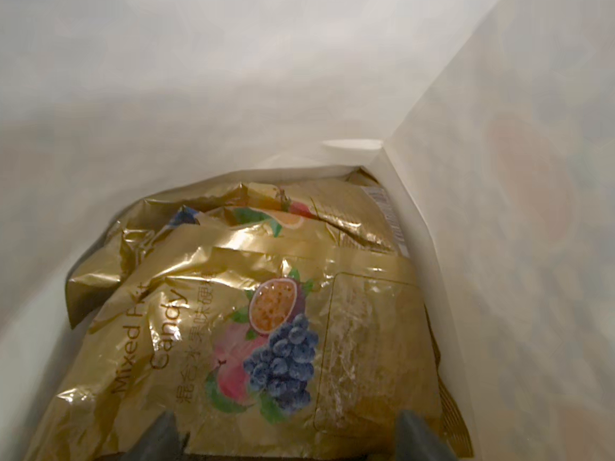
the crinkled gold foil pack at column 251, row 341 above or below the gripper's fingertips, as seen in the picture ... above
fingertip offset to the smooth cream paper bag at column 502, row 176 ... 9.1 centimetres right, then 3.7 centimetres up, then 8.1 centimetres forward
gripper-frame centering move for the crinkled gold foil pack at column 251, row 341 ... 2.0 centimetres left, then 6.0 centimetres down
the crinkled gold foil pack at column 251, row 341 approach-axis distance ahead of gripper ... 9.3 centimetres
